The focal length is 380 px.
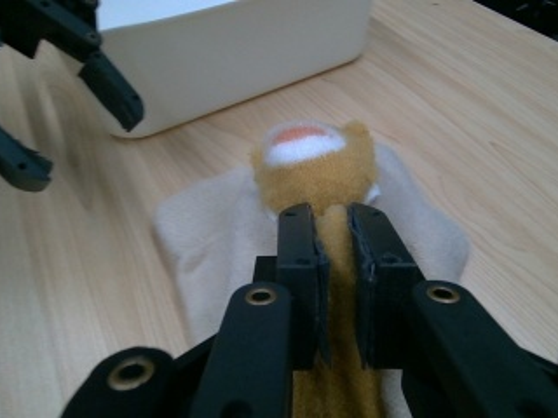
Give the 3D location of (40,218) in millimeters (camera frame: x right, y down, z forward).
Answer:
(-166, 7, 272)

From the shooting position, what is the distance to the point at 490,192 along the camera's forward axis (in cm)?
26.6

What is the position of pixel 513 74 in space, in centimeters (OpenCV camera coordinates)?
(22.7, -13.1, 35.2)

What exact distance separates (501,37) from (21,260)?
48.3cm

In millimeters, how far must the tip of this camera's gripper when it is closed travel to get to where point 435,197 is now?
183

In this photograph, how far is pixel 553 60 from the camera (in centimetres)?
36.3

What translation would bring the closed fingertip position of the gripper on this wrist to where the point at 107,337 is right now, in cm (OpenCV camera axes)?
(-11.0, 6.5, 10.4)

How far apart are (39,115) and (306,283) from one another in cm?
35.6

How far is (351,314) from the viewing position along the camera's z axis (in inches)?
3.53

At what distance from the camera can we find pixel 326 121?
1.058ft

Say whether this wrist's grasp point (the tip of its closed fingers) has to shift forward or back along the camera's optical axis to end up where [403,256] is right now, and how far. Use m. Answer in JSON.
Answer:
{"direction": "back", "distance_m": 0.034}

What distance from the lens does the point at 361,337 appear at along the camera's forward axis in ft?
0.272

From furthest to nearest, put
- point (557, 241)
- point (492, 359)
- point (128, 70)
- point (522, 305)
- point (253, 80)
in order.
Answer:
point (253, 80) → point (128, 70) → point (557, 241) → point (522, 305) → point (492, 359)

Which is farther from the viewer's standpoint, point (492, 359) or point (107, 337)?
point (107, 337)

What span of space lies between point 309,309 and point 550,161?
0.964ft

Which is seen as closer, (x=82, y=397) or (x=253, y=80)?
(x=82, y=397)

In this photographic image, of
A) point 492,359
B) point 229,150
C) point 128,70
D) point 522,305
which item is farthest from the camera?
point 229,150

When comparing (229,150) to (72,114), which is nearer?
(229,150)

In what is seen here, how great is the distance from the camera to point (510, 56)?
0.370m

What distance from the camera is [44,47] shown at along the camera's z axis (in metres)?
0.409

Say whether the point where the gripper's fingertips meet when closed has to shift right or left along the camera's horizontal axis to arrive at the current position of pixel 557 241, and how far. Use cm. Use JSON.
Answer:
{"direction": "right", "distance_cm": 16.8}

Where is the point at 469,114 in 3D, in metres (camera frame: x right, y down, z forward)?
(0.166, -0.082, 0.319)

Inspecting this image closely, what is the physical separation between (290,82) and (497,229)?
0.705ft

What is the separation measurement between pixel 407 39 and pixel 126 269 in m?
0.358

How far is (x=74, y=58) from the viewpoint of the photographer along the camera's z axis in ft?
0.677

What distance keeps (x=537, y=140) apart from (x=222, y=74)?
261 millimetres

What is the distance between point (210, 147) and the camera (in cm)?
30.8
